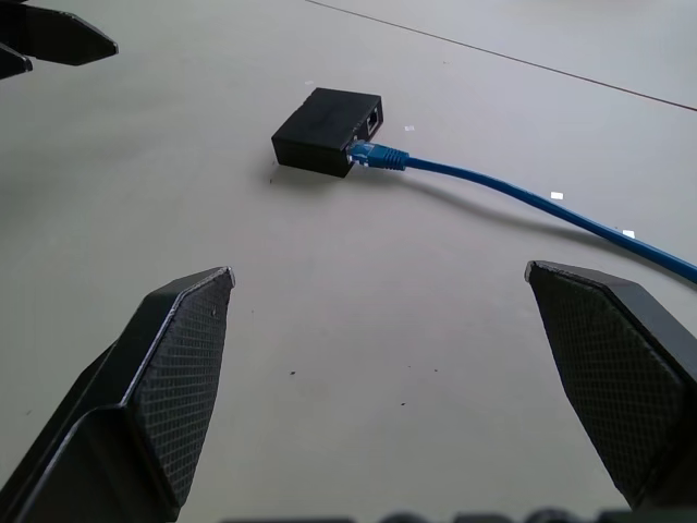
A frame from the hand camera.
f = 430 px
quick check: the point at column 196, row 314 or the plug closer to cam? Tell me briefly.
Should be the point at column 196, row 314.

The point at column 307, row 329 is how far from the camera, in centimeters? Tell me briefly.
It's roughly 17.8 centimeters from the lens.

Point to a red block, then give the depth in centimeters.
This image doesn't seem to have a red block in it.

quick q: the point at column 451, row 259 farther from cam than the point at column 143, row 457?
yes

